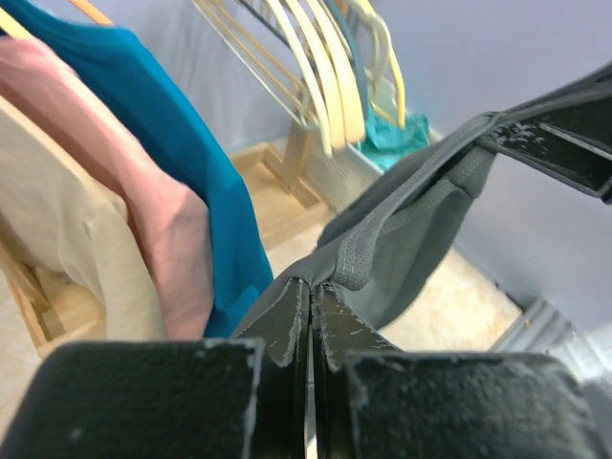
<question>Judging by depth only, is the spot at pixel (21, 397) nearer to the viewer than the spot at pixel (134, 194)?</question>
<answer>no</answer>
<question>Judging by depth only, is the spot at pixel (253, 278) nearer to the viewer than the spot at pixel (403, 146)?</question>
<answer>yes</answer>
<question>Judging by depth only, is the spot at pixel (50, 128) nearer to the viewer than the spot at pixel (447, 171)?</question>
<answer>no</answer>
